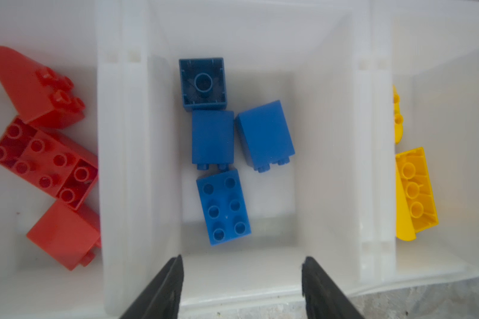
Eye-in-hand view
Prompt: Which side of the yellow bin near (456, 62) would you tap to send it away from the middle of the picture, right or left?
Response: Left.

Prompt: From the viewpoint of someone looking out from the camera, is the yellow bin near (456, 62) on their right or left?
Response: Right.

